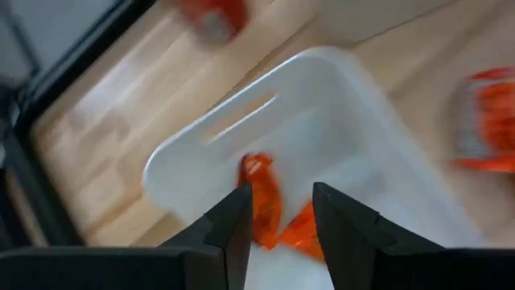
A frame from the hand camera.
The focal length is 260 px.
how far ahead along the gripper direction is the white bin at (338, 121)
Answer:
111 mm
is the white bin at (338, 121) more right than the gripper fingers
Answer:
yep
